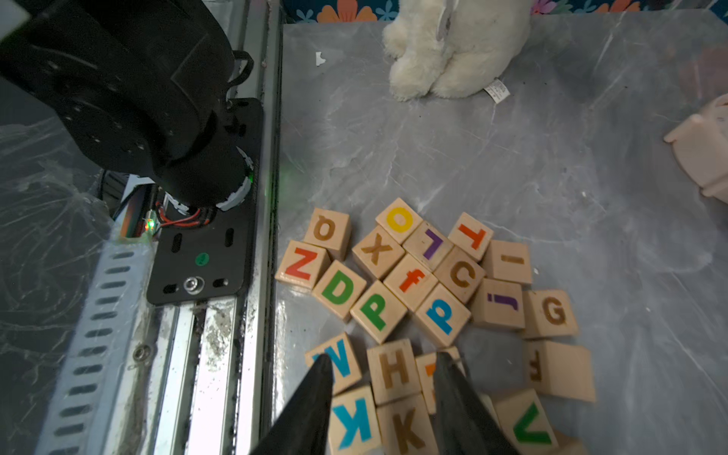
Prompt: What's the z-distance of the white plush dog near <453, 54> from the camera?
Response: Approx. 26.5 cm

Prompt: What's the left-right separation from the fingertips to the white plush dog near <453, 54>?
Response: 7.9 cm to the right

